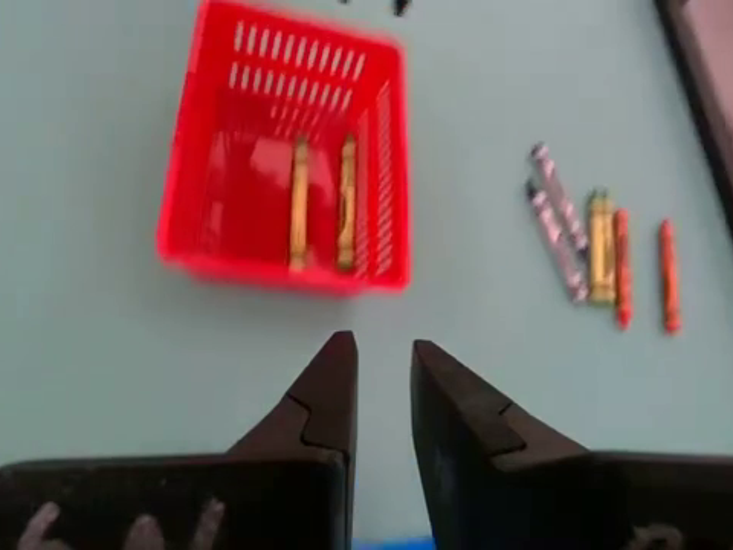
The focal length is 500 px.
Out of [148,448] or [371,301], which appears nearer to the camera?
[148,448]

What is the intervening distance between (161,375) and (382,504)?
12.5 cm

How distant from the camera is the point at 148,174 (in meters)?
0.265

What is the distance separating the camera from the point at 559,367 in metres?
0.309

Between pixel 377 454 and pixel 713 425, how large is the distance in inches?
9.21

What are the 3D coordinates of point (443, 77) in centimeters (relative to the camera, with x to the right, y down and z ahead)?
(5.7, -14.7, 37.0)

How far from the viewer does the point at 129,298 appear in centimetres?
23.8

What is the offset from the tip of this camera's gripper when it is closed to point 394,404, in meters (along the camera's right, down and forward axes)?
(0.010, 0.050, 0.156)

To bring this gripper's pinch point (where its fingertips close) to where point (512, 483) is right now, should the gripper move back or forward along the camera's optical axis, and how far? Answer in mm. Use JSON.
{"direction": "back", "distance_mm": 52}

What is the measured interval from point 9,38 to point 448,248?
0.282m

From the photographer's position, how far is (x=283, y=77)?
0.292 meters

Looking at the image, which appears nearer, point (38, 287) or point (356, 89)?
point (38, 287)

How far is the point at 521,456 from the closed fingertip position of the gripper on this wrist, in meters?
0.052

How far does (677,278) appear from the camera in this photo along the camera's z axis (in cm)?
37.2

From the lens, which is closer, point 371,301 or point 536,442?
point 536,442

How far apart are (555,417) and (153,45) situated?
33.1 centimetres

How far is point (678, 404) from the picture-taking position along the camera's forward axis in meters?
0.328

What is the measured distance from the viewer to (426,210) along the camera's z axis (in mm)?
319

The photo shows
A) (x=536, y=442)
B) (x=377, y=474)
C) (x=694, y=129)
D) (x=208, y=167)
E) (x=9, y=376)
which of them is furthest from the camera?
(x=694, y=129)

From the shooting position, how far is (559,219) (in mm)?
354

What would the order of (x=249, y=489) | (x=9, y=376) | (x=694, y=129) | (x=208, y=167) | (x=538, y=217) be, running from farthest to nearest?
(x=694, y=129), (x=538, y=217), (x=208, y=167), (x=9, y=376), (x=249, y=489)

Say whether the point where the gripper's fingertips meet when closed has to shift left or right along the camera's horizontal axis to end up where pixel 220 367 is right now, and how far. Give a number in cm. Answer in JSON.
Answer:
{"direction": "left", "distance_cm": 7.8}

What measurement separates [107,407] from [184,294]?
0.210 ft

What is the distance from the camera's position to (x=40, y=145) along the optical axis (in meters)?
0.250

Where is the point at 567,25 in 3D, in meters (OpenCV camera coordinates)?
(0.178, -0.222, 0.445)

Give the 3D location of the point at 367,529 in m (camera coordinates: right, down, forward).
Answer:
(0.000, 0.122, 0.236)
